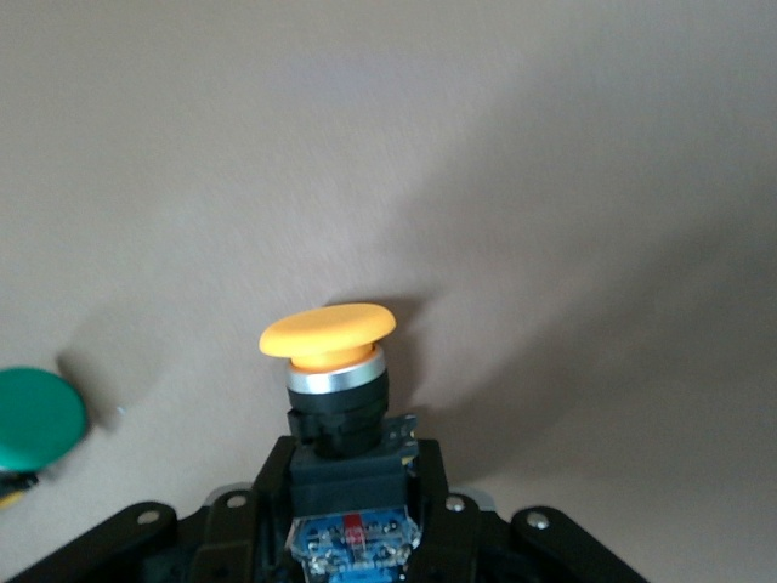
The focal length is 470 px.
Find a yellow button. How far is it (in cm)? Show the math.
Position in the image: (328, 339)
Edge pixels: (265, 353), (394, 323)
Size in pixels = sqrt((394 - 265)**2 + (353 - 323)**2) = 132 px
True size ~ 3.8 cm
Depth = focal length * true size / size in pixels = 470 * 3.8 / 132 = 13.5 cm
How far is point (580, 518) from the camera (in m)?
0.155
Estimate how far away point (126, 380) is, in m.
0.182
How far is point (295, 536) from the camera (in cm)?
13.1
